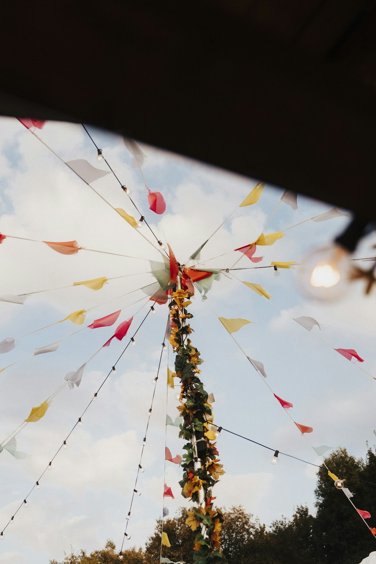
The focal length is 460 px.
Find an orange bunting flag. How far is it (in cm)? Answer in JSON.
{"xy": [64, 247], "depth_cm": 271.2}
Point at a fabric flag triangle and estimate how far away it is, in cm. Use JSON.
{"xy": [86, 170], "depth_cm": 226.2}
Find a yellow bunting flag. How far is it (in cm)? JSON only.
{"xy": [92, 283], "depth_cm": 294.6}
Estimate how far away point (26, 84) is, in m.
1.091
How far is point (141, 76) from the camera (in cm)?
112.1
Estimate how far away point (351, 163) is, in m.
1.250
